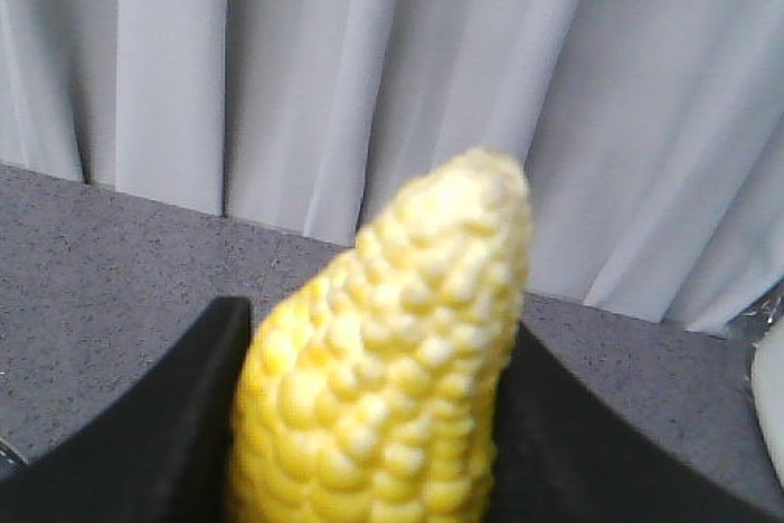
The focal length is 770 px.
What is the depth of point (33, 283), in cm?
63.3
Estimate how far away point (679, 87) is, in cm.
54.8
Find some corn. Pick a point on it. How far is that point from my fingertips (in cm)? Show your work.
Where the fingertips would meet: pixel (360, 355), depth ≈ 12.0 cm
Corn: pixel (362, 458), depth ≈ 9.1 cm
Forward = object depth − fingertip depth = 9.1 − 12.0 = -2.9 cm
Right of the fingertips ≈ 0.0 cm
Down from the fingertips ≈ 0.5 cm
Straight-line distance = √(forward² + right² + down²) = √((-2.9)² + 0.0² + 0.5²) = 2.9 cm
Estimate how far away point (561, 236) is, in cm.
66.9
